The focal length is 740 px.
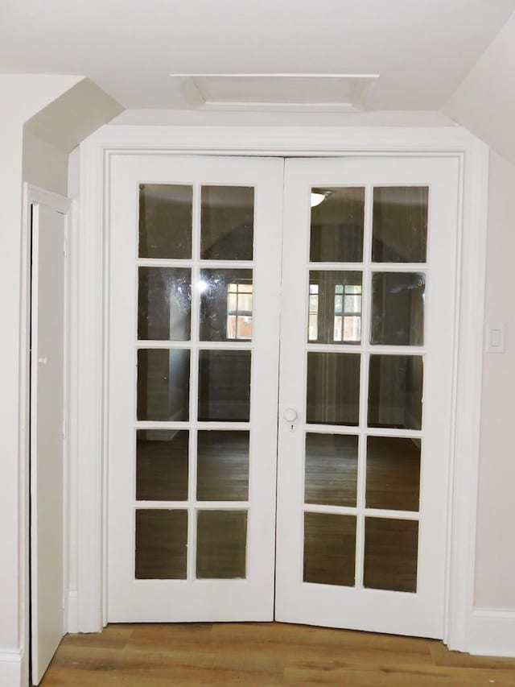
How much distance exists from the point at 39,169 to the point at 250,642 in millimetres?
2150

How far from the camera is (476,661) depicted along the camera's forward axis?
308 cm

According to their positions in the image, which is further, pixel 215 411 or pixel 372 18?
pixel 215 411

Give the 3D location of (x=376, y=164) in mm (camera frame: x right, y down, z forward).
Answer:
(511, -770, 3184)

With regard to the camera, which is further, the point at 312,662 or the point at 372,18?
the point at 312,662

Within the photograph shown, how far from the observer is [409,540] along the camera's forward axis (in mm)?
3277

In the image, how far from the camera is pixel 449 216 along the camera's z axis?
10.3 ft

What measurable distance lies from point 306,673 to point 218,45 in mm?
2370

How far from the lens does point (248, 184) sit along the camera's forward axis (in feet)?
10.6

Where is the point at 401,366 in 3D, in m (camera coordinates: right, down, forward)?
(0.63, 0.10, 3.24)

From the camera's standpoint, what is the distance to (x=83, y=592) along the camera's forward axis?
3246mm

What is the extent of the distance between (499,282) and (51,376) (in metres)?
1.88

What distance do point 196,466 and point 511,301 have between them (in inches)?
60.5

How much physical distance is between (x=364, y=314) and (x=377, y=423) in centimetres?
48

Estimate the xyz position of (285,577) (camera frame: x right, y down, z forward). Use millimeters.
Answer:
(127, 1065, 3371)

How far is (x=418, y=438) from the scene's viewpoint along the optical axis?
3.22m

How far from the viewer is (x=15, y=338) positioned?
272 centimetres

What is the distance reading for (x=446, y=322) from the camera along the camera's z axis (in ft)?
10.4

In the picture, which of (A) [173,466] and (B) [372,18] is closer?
(B) [372,18]

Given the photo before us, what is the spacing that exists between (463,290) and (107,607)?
2.11 m

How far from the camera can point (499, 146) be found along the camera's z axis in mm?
2918
